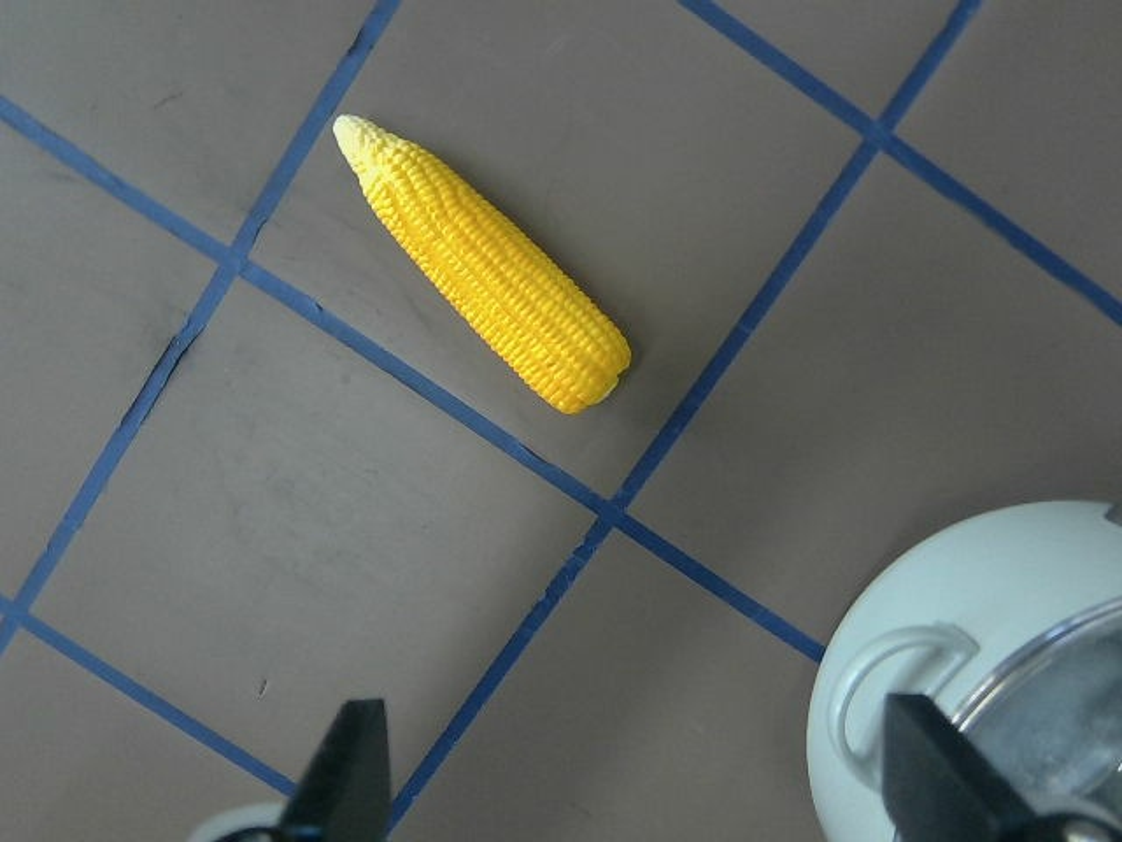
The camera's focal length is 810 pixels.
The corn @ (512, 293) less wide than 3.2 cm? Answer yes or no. No
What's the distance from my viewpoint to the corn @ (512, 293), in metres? Somewhere near 0.377 m.
